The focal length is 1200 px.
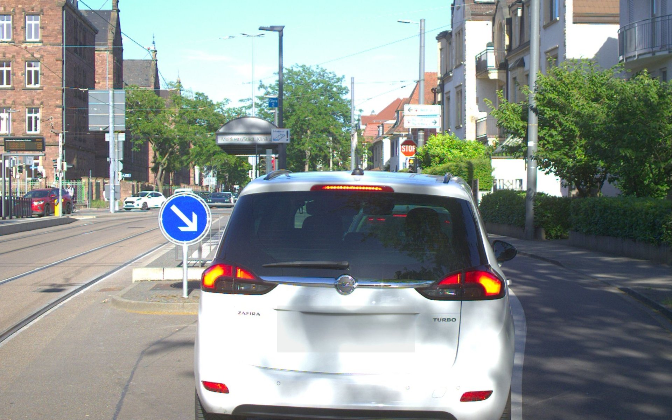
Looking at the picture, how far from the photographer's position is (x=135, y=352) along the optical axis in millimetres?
11209

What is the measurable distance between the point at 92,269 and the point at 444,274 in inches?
667

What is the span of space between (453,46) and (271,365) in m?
70.5

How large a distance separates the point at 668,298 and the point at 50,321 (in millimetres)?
8598

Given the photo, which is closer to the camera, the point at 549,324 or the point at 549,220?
the point at 549,324

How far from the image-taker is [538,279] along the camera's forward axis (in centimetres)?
2090

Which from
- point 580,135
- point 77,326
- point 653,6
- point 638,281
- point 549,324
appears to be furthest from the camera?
point 653,6

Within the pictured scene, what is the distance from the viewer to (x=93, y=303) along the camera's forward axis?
1563 centimetres

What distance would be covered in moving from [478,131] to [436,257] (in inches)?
2412

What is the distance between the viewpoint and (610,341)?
12.7m

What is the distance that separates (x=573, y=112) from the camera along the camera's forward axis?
116ft

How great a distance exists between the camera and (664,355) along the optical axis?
38.3ft

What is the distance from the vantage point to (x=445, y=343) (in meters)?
6.25

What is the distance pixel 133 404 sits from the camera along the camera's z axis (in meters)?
8.51

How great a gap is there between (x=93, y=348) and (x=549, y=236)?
2457cm

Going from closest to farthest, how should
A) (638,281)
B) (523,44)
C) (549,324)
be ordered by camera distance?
(549,324) < (638,281) < (523,44)

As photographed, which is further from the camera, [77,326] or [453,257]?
[77,326]

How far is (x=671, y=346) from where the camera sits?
12.4 meters

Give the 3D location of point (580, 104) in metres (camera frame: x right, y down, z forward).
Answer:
(7.09, -2.89, 34.43)

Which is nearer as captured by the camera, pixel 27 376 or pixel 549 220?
pixel 27 376

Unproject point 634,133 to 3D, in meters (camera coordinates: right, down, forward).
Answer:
(7.41, -1.76, 29.51)

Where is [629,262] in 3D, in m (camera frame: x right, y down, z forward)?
(6.08, 1.15, 24.67)

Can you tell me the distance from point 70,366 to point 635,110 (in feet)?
68.5
